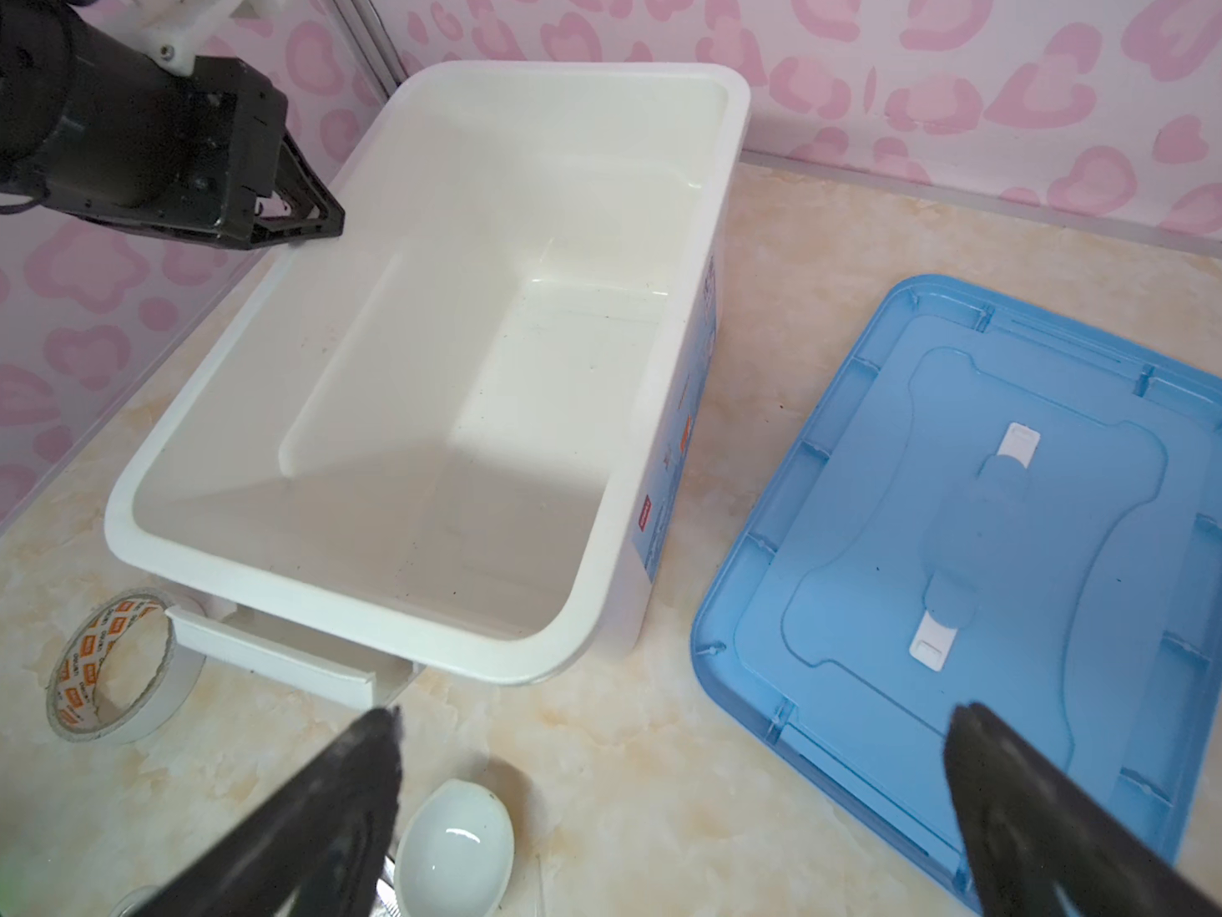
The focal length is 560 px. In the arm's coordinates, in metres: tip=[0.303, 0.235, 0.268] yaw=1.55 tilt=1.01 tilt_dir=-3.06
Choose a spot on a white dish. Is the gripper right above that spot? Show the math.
White dish: pixel (455, 852)
Spot straight below the gripper: (738, 764)
Offset right in the picture ≈ -0.154 m
Offset up in the picture ≈ -0.037 m
Picture right, in the arm's axes = (cos(yaw), sin(yaw)) = (cos(1.55), sin(1.55)) = (0.021, 1.000)
Picture up, in the arm's axes = (-sin(yaw), cos(yaw)) = (-1.000, 0.021)
Move = offset right × picture right + offset up × picture up = -0.154 × (0.021, 1.000) + (-0.037) × (-1.000, 0.021) = (0.034, -0.155) m
Target = tip + move = (0.303, 0.235) + (0.034, -0.155) = (0.337, 0.080) m
Distance to move = √(0.034² + (-0.155)²) = 0.159 m
Lined up (within 0.02 m)? 0.159 ≥ 0.02, so no
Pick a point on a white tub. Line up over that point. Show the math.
White tub: pixel (405, 473)
Spot straight below the gripper: (738, 764)
Offset right in the picture ≈ -0.221 m
Offset up in the picture ≈ 0.169 m
Picture right, in the arm's axes = (cos(yaw), sin(yaw)) = (cos(1.55), sin(1.55)) = (0.021, 1.000)
Picture up, in the arm's axes = (-sin(yaw), cos(yaw)) = (-1.000, 0.021)
Move = offset right × picture right + offset up × picture up = -0.221 × (0.021, 1.000) + 0.169 × (-1.000, 0.021) = (-0.174, -0.217) m
Target = tip + move = (0.303, 0.235) + (-0.174, -0.217) = (0.129, 0.018) m
Distance to move = √((-0.174)² + (-0.217)²) = 0.278 m
Lined up before moving (within 0.02 m)? 0.278 ≥ 0.02, so no
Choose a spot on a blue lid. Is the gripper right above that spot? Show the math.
Blue lid: pixel (1001, 535)
Spot straight below the gripper: (738, 764)
Offset right in the picture ≈ 0.170 m
Offset up in the picture ≈ 0.112 m
Picture right, in the arm's axes = (cos(yaw), sin(yaw)) = (cos(1.55), sin(1.55)) = (0.021, 1.000)
Picture up, in the arm's axes = (-sin(yaw), cos(yaw)) = (-1.000, 0.021)
Move = offset right × picture right + offset up × picture up = 0.170 × (0.021, 1.000) + 0.112 × (-1.000, 0.021) = (-0.108, 0.172) m
Target = tip + move = (0.303, 0.235) + (-0.108, 0.172) = (0.195, 0.407) m
Distance to move = √((-0.108)² + 0.172²) = 0.203 m
Lined up (within 0.02 m)? 0.203 ≥ 0.02, so no
